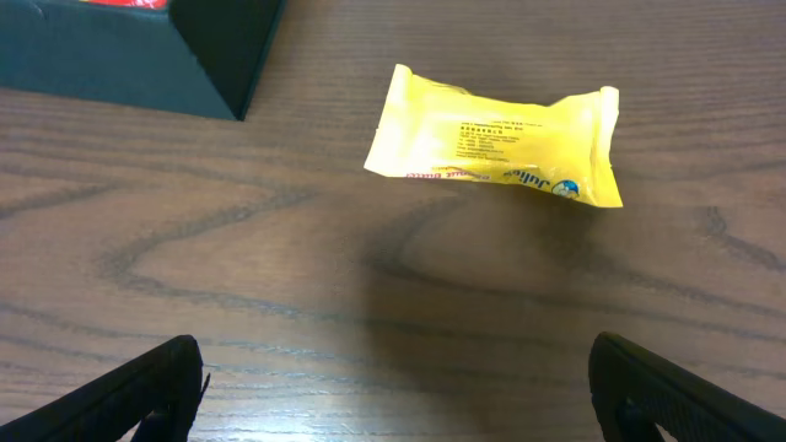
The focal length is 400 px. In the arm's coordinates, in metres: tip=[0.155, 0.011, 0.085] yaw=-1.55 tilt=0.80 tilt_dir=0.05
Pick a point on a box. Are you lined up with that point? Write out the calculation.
Box: at (162, 54)
Where the gripper would land if lowered vertically: (394, 369)
Offset right in the image ≈ -0.110 m
Offset up in the image ≈ 0.138 m
Image right, in the arm's axes = (cos(yaw), sin(yaw)) = (cos(-1.55), sin(-1.55)) = (0.021, -1.000)
Image up, in the arm's axes = (-sin(yaw), cos(yaw)) = (1.000, 0.021)
Move = offset right × image right + offset up × image up = -0.110 × (0.021, -1.000) + 0.138 × (1.000, 0.021) = (0.136, 0.113) m
Goal = tip + move = (0.155, 0.011) + (0.136, 0.113) = (0.291, 0.124) m
Length of the move = √(0.136² + 0.113²) = 0.177 m
Lined up (within 0.02 m)? 0.177 ≥ 0.02, so no
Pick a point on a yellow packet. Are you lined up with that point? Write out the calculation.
Yellow packet: at (455, 135)
Where the gripper would land if lowered vertically: (394, 369)
Offset right in the image ≈ 0.030 m
Offset up in the image ≈ 0.111 m
Image right, in the arm's axes = (cos(yaw), sin(yaw)) = (cos(-1.55), sin(-1.55)) = (0.021, -1.000)
Image up, in the arm's axes = (-sin(yaw), cos(yaw)) = (1.000, 0.021)
Move = offset right × image right + offset up × image up = 0.030 × (0.021, -1.000) + 0.111 × (1.000, 0.021) = (0.112, -0.028) m
Goal = tip + move = (0.155, 0.011) + (0.112, -0.028) = (0.267, -0.017) m
Length of the move = √(0.112² + (-0.028)²) = 0.115 m
Lined up (within 0.02 m)? 0.115 ≥ 0.02, so no
